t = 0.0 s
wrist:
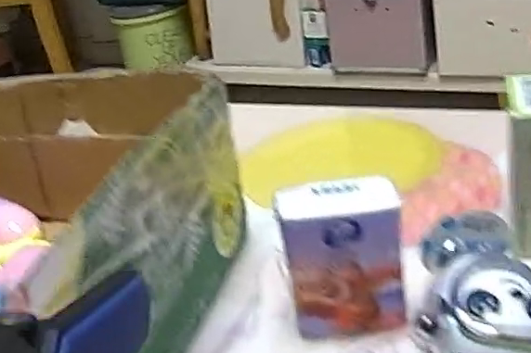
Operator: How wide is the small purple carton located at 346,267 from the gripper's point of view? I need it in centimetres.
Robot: 5cm
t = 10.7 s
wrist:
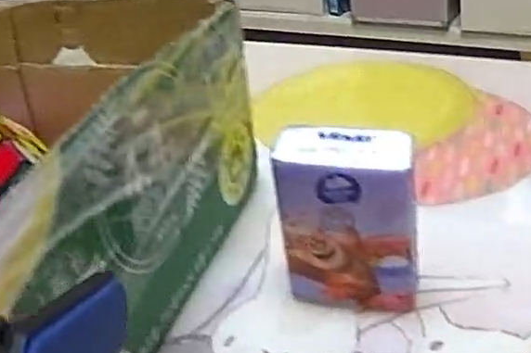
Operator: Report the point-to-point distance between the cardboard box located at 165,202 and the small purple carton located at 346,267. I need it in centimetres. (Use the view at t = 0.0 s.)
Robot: 8cm
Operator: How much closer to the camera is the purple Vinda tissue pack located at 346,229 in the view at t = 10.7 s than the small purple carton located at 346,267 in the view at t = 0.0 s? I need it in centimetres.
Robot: 4cm
